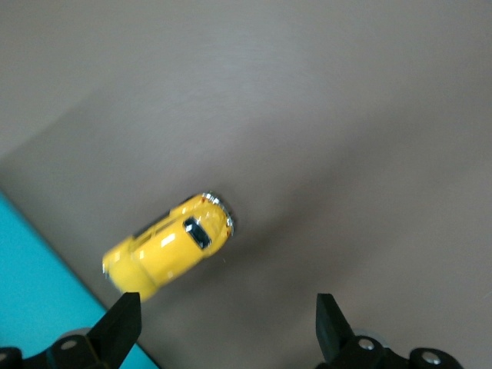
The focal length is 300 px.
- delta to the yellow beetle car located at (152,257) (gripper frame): Left 58 mm, up 8 mm and forward 50 mm
